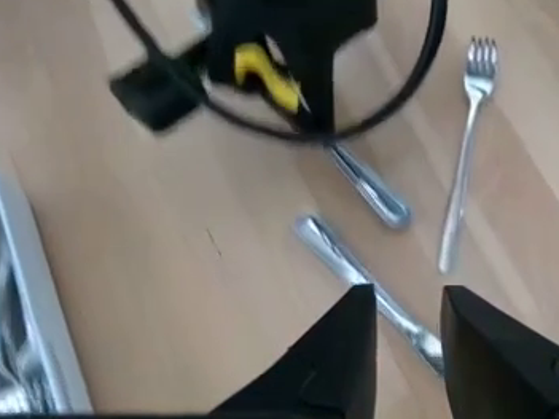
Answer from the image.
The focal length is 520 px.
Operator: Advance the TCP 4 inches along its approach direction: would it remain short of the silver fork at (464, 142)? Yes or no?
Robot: Yes
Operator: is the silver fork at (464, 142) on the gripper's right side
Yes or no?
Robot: Yes
